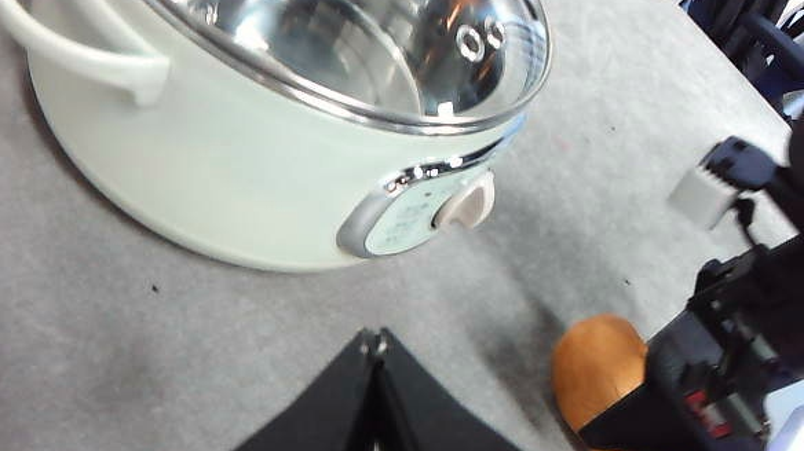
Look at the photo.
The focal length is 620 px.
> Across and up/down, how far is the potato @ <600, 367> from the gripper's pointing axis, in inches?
The gripper should go 5.0 in to the right and 5.1 in down.
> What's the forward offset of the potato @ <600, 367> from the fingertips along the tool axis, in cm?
19.7 cm ahead.
